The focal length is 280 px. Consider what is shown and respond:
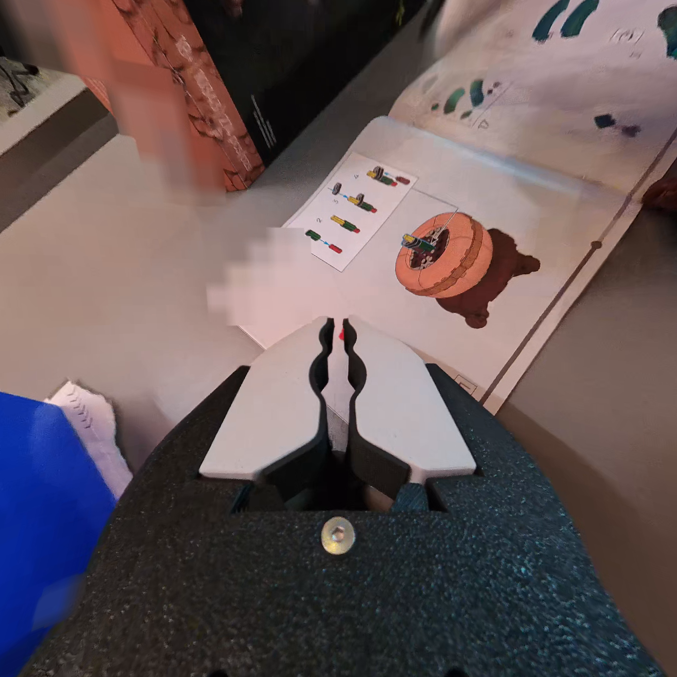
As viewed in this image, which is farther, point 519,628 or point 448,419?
point 448,419

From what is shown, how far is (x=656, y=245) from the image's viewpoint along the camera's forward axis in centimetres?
14.8

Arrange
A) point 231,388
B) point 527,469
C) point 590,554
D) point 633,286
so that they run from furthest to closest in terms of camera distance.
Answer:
point 633,286 > point 590,554 > point 231,388 > point 527,469

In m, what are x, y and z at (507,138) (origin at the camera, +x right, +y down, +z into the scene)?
(0.113, -0.134, 0.190)

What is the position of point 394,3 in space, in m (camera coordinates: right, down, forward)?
(0.046, -0.278, 0.235)

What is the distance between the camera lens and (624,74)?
0.19m

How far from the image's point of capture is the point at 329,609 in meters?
0.04

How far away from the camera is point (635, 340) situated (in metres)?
0.14

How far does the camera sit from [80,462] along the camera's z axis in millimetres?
159

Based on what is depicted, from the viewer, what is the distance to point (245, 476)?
6.4 cm

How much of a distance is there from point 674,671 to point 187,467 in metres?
0.18

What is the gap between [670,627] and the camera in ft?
0.33

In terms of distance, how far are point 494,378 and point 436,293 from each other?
2.16 inches

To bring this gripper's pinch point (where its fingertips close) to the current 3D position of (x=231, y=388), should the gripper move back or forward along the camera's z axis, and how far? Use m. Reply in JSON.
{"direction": "back", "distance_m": 0.057}

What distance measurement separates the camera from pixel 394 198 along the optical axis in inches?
7.55

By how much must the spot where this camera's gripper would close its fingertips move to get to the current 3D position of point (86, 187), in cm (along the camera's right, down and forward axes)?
(-24.0, -13.5, 12.6)

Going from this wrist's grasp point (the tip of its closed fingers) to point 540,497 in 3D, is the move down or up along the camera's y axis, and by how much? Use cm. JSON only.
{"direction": "down", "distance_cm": 4.2}

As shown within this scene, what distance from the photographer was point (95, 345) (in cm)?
20.1

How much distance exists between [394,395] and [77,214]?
0.34m

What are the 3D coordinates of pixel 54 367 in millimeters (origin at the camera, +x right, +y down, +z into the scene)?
(-202, 20, 202)

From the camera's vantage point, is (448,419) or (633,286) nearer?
(448,419)

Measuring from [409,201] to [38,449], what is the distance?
9.90 inches

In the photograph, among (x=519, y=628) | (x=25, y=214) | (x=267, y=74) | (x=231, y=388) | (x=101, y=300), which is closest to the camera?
(x=519, y=628)

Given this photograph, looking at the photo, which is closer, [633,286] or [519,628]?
[519,628]

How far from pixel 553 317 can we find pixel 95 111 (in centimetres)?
48.6

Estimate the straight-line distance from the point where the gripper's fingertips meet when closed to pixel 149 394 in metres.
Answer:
0.13

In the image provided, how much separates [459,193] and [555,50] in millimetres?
148
